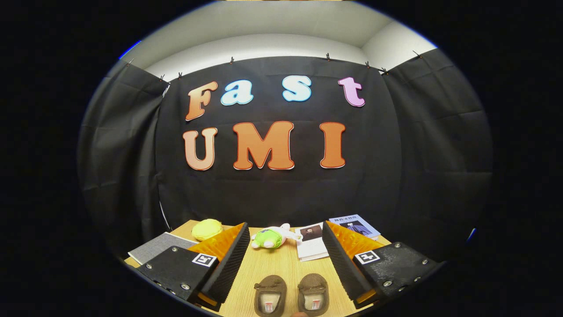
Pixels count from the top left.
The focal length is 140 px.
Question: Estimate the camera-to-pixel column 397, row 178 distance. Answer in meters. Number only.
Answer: 0.803

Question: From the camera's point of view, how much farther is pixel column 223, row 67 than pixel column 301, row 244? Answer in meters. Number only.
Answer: 0.302

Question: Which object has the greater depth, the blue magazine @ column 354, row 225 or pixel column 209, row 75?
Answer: pixel column 209, row 75

